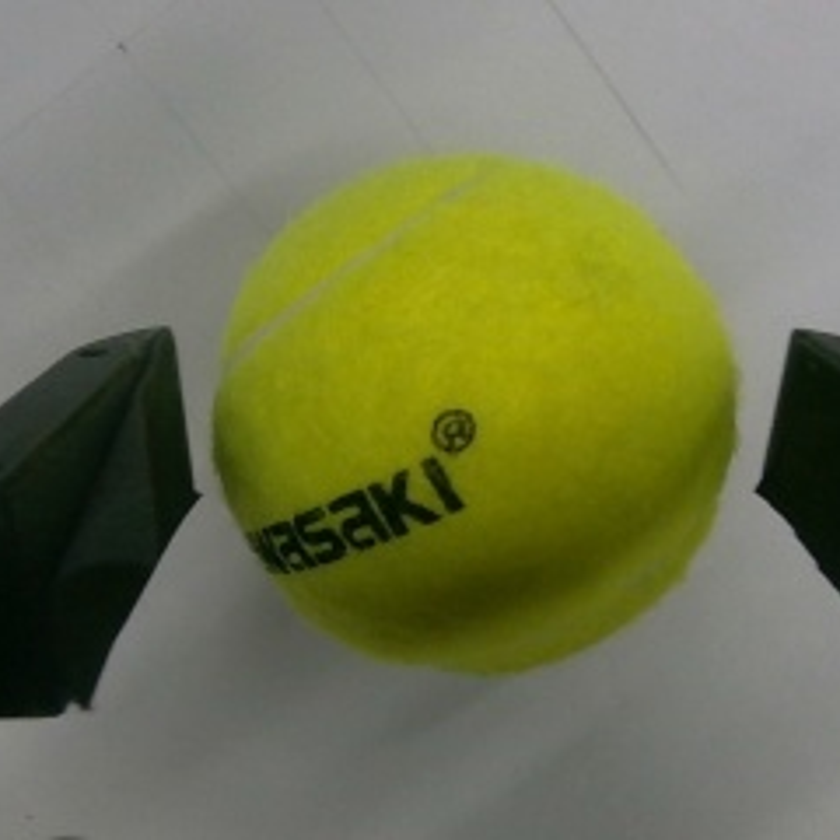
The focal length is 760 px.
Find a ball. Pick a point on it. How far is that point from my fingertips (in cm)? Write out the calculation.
Where the fingertips would meet: at (478, 387), depth: about 10.8 cm
Ball: at (474, 411), depth: about 8.4 cm
Forward = object depth - fingertip depth = 8.4 - 10.8 = -2.4 cm
Right of the fingertips: about -0.1 cm
Down from the fingertips: about 0.4 cm
Distance = sqrt(forward^2 + right^2 + down^2) = sqrt((-2.4)^2 + (-0.1)^2 + 0.4^2) = 2.4 cm
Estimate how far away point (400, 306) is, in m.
0.077
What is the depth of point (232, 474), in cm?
8.5
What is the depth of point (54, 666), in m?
0.068
